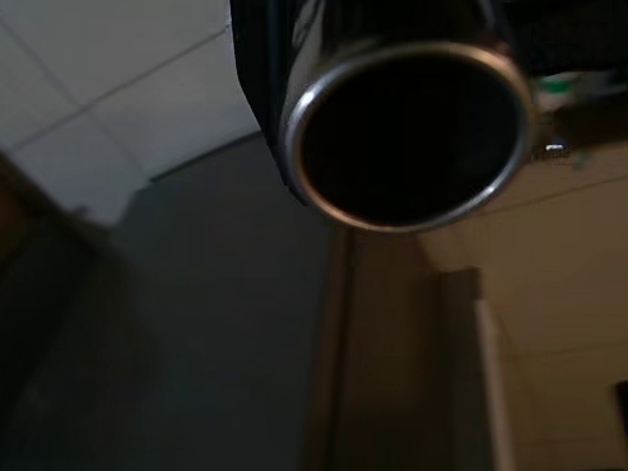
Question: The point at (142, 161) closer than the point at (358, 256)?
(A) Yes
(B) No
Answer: (B)

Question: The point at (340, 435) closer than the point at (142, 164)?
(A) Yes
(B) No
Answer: (A)

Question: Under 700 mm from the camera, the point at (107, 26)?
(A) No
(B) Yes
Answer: (A)

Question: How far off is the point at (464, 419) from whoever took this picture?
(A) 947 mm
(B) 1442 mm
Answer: (A)

